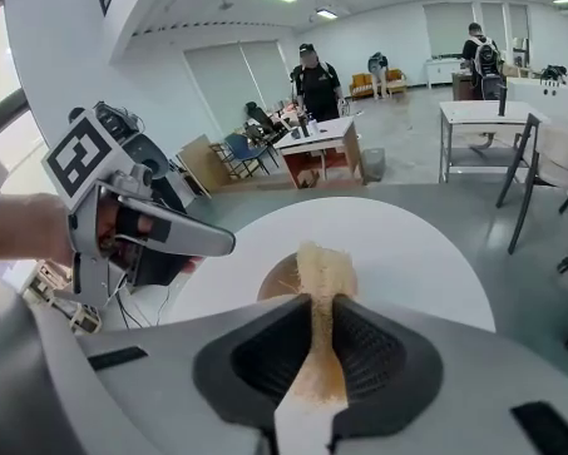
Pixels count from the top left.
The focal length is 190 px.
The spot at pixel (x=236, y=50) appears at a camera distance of 317 centimetres.
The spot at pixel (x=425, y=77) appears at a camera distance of 327 centimetres.
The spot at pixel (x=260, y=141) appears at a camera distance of 355 centimetres.
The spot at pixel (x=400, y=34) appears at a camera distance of 276 centimetres.
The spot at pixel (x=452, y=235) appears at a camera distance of 78 centimetres.
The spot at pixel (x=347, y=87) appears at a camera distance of 460 centimetres.
